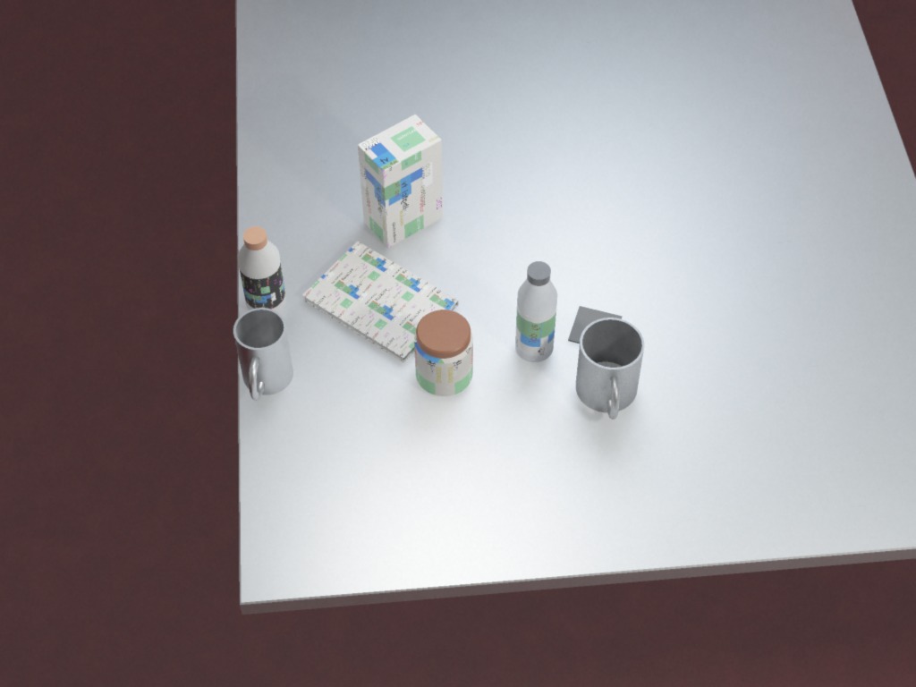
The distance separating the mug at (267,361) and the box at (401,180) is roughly 1.0 feet.
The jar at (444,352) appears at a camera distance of 6.3 feet.
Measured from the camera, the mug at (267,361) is 6.4 feet away.
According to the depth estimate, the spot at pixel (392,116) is 7.5 feet from the camera.
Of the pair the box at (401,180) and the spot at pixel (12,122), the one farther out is the spot at pixel (12,122).
